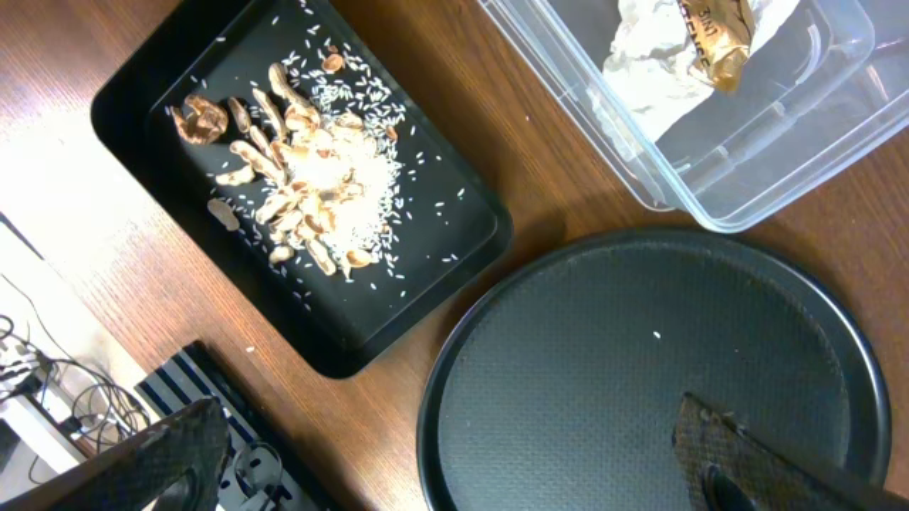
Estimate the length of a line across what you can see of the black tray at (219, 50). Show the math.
Real size ≈ 19.5 cm
Edges: (206, 252), (394, 79)
Size in the image = √((394 − 206)² + (252 − 79)²) = 255 px
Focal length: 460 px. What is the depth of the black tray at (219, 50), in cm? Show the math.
Depth = focal length × real size / size in the image = 460 × 19.5 / 255 = 35.2 cm
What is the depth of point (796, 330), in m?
0.356
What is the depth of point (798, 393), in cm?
36.5
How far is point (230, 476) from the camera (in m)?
0.382
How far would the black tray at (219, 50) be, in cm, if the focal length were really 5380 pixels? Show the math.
Depth = focal length × real size / size in the image = 5380 × 19.5 / 255 = 411.4 cm
